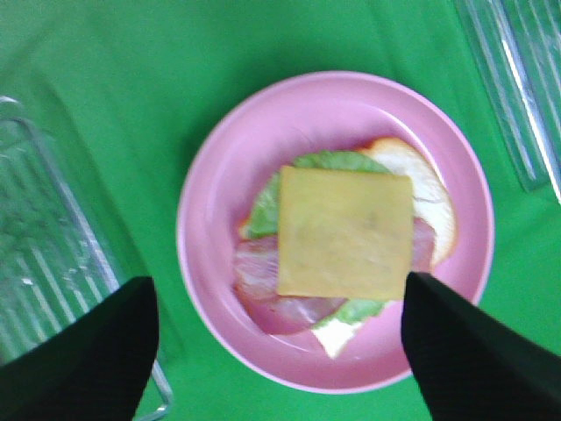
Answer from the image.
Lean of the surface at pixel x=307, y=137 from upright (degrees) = 83
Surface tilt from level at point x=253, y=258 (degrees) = 2
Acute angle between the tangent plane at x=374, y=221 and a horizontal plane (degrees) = 4
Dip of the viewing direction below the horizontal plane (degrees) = 80
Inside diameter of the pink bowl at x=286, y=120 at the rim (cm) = 20.0
